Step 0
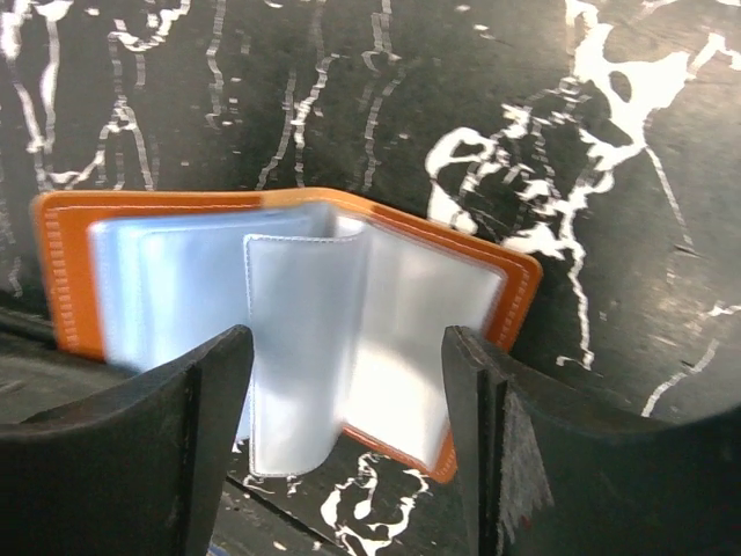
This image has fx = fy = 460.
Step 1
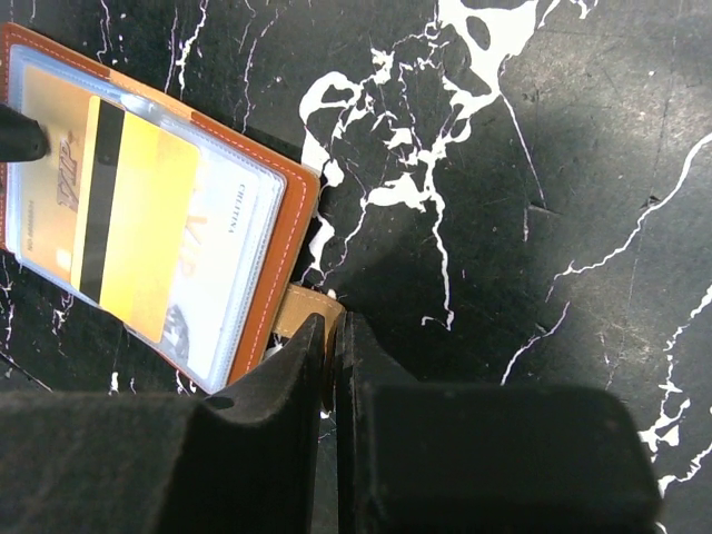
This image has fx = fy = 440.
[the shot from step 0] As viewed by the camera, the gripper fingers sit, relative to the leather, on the right.
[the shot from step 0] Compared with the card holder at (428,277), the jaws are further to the left in the image.
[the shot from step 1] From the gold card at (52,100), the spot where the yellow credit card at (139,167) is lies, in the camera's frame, 39 mm to the right, 29 mm down and 10 mm back.
